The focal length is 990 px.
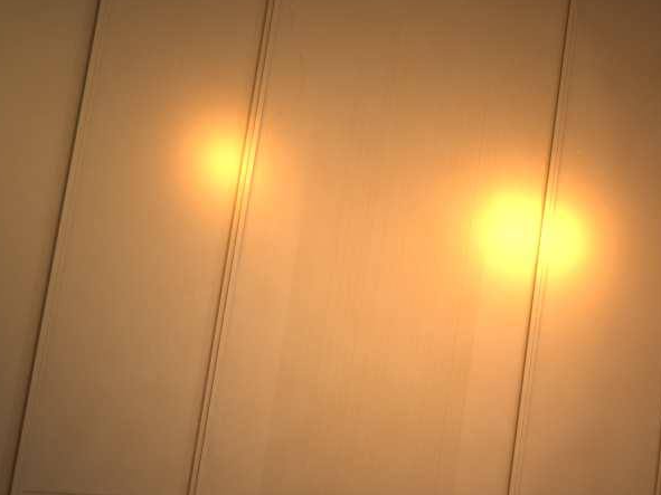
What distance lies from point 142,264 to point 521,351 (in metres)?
1.67

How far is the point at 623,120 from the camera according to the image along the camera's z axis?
4.50 m

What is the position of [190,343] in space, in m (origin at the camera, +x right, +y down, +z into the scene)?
(-0.53, 0.37, 3.83)

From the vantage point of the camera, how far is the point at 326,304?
410 cm

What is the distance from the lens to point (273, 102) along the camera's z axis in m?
4.09

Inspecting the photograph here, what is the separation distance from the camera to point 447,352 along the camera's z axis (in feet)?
13.9

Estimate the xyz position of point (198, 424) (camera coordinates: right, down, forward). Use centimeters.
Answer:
(-50, 68, 381)

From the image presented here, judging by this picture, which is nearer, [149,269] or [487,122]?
[149,269]

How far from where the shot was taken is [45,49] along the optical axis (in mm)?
3551

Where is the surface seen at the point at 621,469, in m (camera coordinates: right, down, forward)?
(1.28, 0.98, 4.23)

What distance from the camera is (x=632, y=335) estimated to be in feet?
14.2

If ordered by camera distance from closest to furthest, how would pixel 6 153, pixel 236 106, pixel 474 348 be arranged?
pixel 6 153 < pixel 236 106 < pixel 474 348

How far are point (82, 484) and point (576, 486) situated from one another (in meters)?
2.07

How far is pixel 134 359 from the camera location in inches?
146

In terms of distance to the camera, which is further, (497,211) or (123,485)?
(497,211)

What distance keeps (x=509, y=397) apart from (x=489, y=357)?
0.20 m

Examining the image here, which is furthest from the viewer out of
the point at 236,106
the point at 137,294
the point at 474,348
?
the point at 474,348

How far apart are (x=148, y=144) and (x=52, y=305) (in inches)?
27.6

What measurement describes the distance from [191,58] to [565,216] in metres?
1.75

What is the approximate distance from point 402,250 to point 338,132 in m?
0.56

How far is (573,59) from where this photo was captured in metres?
4.53

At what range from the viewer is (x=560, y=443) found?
4243mm

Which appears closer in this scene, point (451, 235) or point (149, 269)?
point (149, 269)
